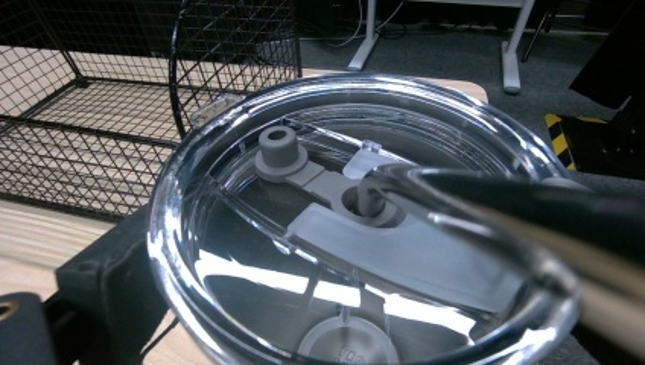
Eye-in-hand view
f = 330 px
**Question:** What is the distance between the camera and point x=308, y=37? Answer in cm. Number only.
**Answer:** 201

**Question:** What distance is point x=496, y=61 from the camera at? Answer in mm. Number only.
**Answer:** 1727

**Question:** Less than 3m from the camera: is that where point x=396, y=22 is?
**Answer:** Yep

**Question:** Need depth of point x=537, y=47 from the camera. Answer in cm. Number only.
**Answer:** 182

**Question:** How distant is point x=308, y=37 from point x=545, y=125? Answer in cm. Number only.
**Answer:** 137

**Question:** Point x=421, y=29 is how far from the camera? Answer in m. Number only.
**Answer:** 2.04

